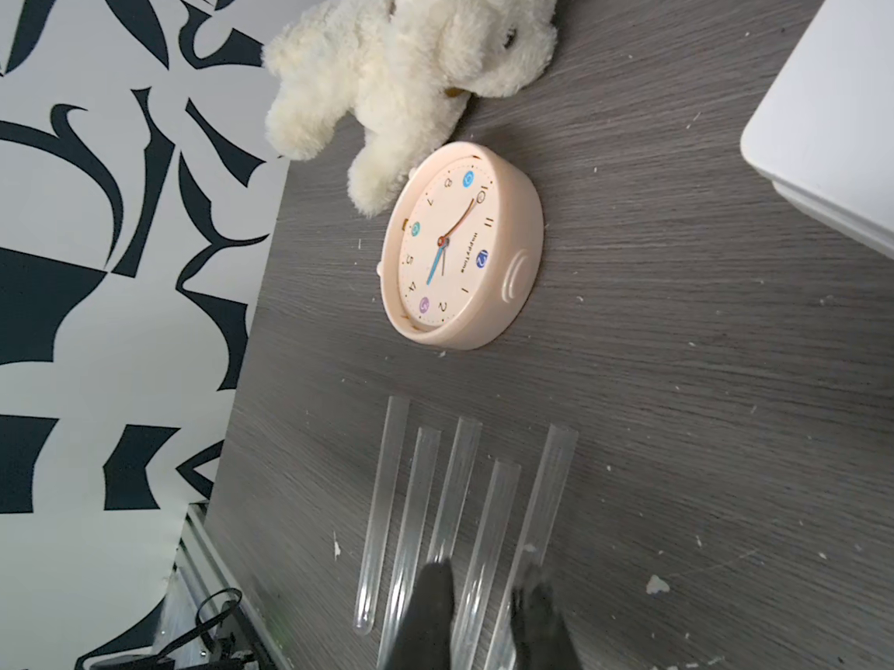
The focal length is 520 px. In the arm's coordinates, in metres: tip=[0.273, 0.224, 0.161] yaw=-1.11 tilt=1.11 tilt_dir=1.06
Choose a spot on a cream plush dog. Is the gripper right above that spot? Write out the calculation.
Cream plush dog: at (433, 33)
Spot straight below the gripper: (815, 552)
Offset right in the picture: about -0.108 m
Offset up in the picture: about 0.237 m
Picture right, in the arm's axes = (cos(yaw), sin(yaw)) = (cos(-1.11), sin(-1.11)) = (0.445, -0.896)
Picture up, in the arm's axes = (-sin(yaw), cos(yaw)) = (0.896, 0.445)
Move = offset right * picture right + offset up * picture up = -0.108 * (0.445, -0.896) + 0.237 * (0.896, 0.445) = (0.164, 0.202) m
New position = tip + move = (0.273, 0.224) + (0.164, 0.202) = (0.437, 0.426) m
Distance to move = sqrt(0.164^2 + 0.202^2) = 0.260 m
Lined up (within 0.02 m)? 0.260 >= 0.02, so no
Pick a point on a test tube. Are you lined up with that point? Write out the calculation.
Test tube: at (391, 448)
Spot straight below the gripper: (815, 552)
Offset right in the picture: about -0.266 m
Offset up in the picture: about 0.051 m
Picture right, in the arm's axes = (cos(yaw), sin(yaw)) = (cos(-1.11), sin(-1.11)) = (0.445, -0.896)
Picture up, in the arm's axes = (-sin(yaw), cos(yaw)) = (0.896, 0.445)
Move = offset right * picture right + offset up * picture up = -0.266 * (0.445, -0.896) + 0.051 * (0.896, 0.445) = (-0.073, 0.261) m
New position = tip + move = (0.273, 0.224) + (-0.073, 0.261) = (0.200, 0.485) m
Distance to move = sqrt((-0.073)^2 + 0.261^2) = 0.271 m
Lined up (within 0.02 m)? 0.271 >= 0.02, so no
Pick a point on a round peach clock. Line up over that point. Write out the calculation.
Round peach clock: at (464, 237)
Spot straight below the gripper: (815, 552)
Offset right in the picture: about -0.148 m
Offset up in the picture: about 0.155 m
Picture right, in the arm's axes = (cos(yaw), sin(yaw)) = (cos(-1.11), sin(-1.11)) = (0.445, -0.896)
Picture up, in the arm's axes = (-sin(yaw), cos(yaw)) = (0.896, 0.445)
Move = offset right * picture right + offset up * picture up = -0.148 * (0.445, -0.896) + 0.155 * (0.896, 0.445) = (0.073, 0.202) m
New position = tip + move = (0.273, 0.224) + (0.073, 0.202) = (0.346, 0.426) m
Distance to move = sqrt(0.073^2 + 0.202^2) = 0.215 m
Lined up before the move (within 0.02 m)? 0.215 >= 0.02, so no
